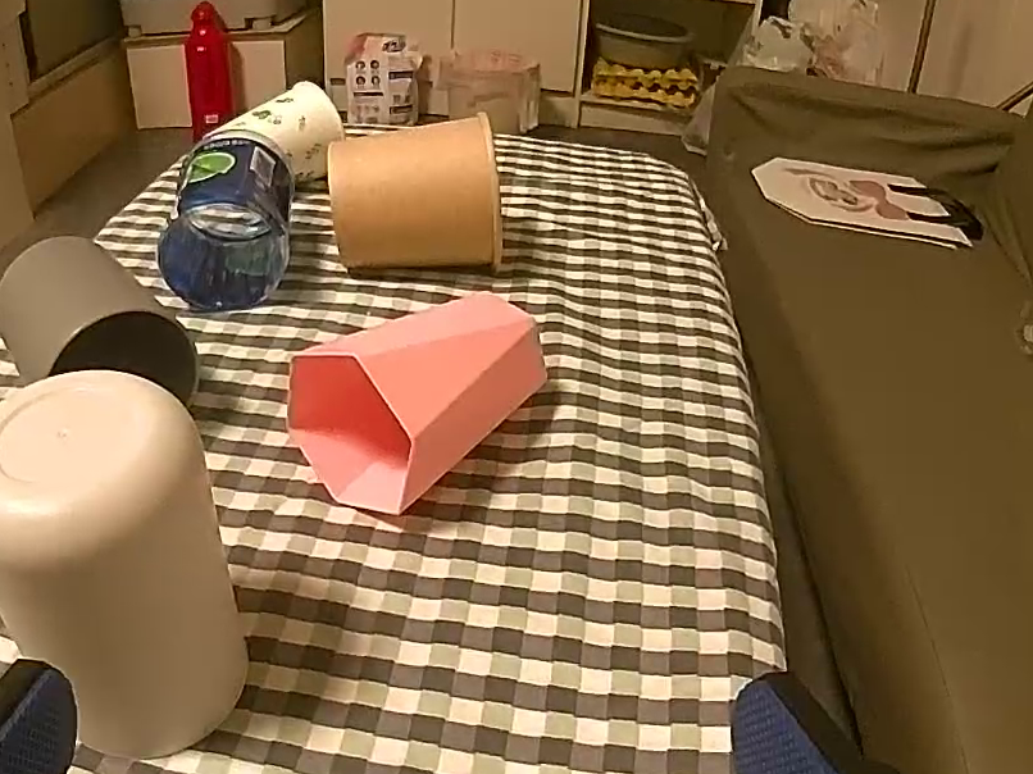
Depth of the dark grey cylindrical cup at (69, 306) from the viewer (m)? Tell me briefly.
Estimated at 0.294 m.
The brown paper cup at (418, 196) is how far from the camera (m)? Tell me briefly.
0.394 m.
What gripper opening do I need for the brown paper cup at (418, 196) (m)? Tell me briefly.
Probably around 0.087 m.
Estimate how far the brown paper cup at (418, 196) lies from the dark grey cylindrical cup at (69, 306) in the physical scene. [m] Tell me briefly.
Somewhere around 0.187 m.
